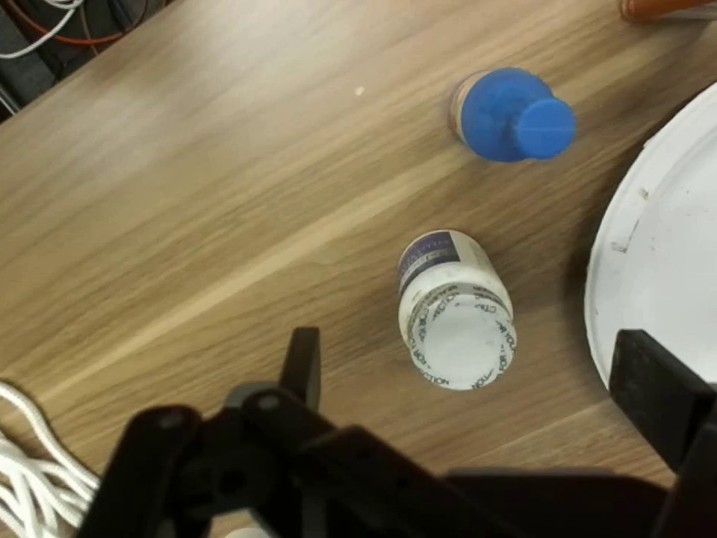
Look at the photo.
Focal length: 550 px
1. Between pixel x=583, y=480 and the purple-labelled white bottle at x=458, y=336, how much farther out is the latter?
Roughly 10.6cm
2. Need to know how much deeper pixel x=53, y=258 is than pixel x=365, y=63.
Roughly 4.1cm
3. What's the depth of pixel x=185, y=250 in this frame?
Roughly 28.5cm
